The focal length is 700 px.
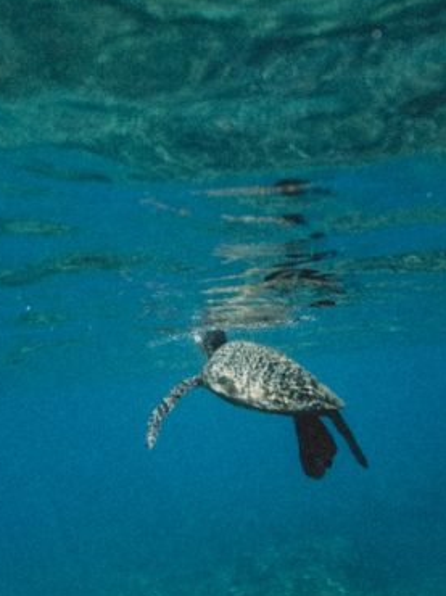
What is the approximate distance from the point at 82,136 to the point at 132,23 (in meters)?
3.69

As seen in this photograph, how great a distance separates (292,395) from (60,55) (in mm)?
6325

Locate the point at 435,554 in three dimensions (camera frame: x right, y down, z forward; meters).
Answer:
(9.20, 10.94, 31.05)

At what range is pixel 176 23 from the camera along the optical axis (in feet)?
31.6

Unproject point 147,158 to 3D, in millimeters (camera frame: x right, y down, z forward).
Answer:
(-1496, -2805, 13872)

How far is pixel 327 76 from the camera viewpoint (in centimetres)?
1123

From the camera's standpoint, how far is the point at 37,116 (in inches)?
478

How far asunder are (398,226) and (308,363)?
3909 centimetres

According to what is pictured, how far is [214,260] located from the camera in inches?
808

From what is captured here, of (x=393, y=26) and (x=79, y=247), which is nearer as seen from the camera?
(x=393, y=26)

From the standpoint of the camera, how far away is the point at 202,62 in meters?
10.6

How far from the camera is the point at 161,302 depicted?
26.8m

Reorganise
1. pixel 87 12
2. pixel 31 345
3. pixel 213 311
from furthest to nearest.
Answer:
pixel 31 345 > pixel 213 311 > pixel 87 12

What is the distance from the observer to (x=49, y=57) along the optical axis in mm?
10349

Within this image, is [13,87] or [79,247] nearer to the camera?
[13,87]

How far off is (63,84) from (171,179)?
13.6 feet

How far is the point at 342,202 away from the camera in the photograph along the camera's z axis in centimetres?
1665

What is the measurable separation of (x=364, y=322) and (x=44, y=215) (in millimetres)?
24655

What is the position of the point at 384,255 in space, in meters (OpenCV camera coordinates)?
(5.20, -1.43, 22.41)

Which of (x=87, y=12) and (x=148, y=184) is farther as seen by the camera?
(x=148, y=184)

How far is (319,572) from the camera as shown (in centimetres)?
2798

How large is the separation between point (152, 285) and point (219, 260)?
14.6 feet

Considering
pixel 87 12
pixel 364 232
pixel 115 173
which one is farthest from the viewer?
pixel 364 232
